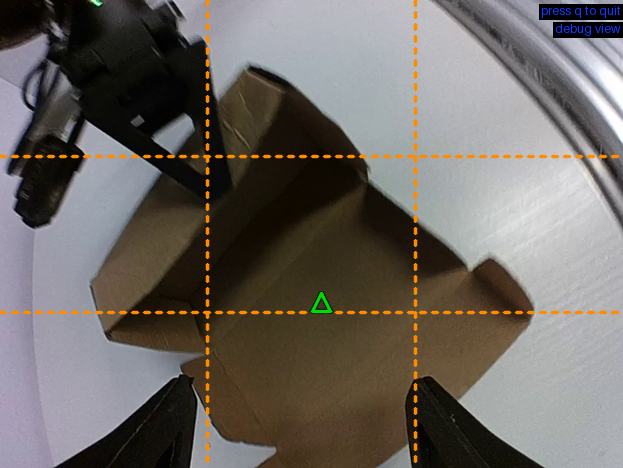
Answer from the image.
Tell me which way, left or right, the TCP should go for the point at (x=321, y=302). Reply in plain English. Compared with the jaws, the point at (x=321, y=302) is off to the right.
